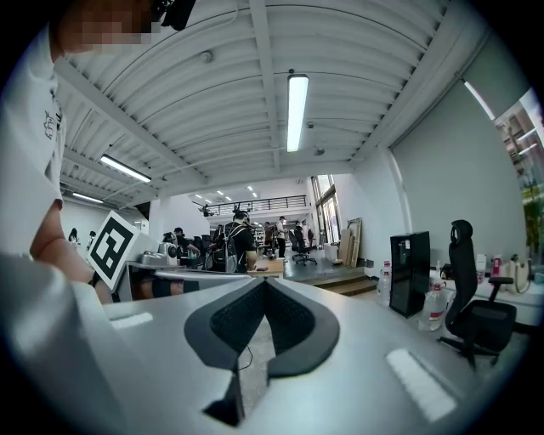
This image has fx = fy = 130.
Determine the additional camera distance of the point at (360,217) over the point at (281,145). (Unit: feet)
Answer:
1.9
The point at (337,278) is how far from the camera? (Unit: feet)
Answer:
8.0
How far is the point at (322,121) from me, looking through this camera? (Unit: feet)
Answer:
5.6
